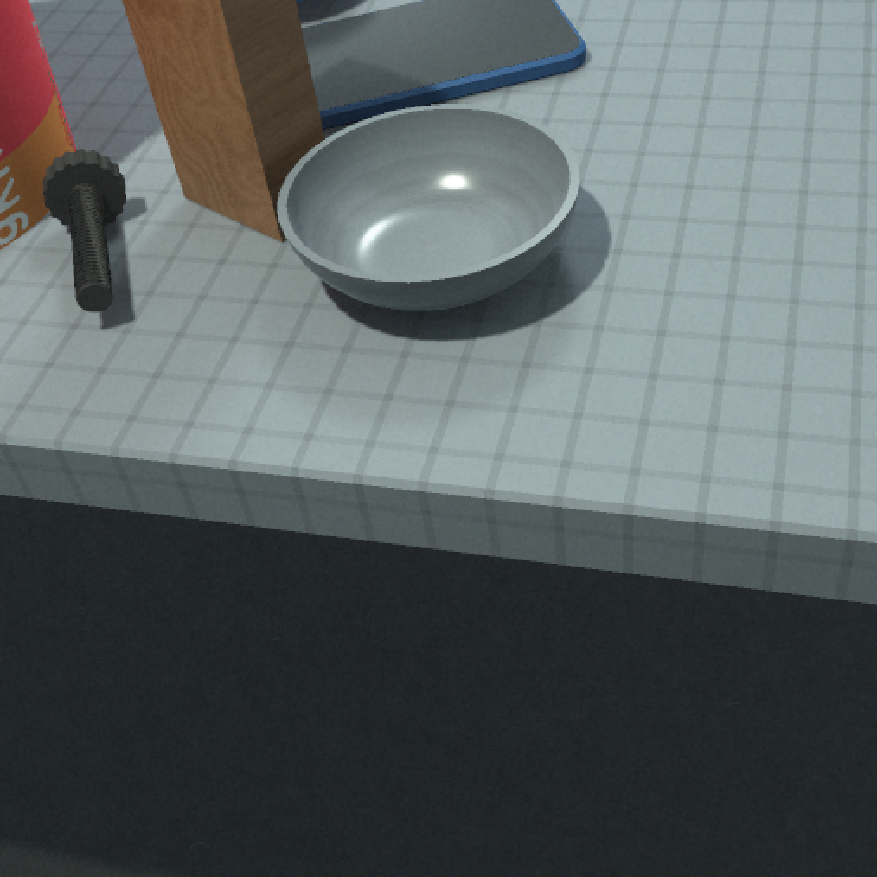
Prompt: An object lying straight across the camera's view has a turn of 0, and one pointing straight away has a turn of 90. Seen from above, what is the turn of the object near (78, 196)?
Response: 76 deg

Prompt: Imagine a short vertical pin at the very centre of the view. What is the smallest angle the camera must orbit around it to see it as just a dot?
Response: 44 deg

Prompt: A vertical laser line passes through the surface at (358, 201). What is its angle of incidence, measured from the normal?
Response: 43 deg

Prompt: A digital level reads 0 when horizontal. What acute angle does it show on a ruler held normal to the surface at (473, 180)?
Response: 50 deg

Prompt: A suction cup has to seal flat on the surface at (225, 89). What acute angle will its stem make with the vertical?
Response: 90 deg

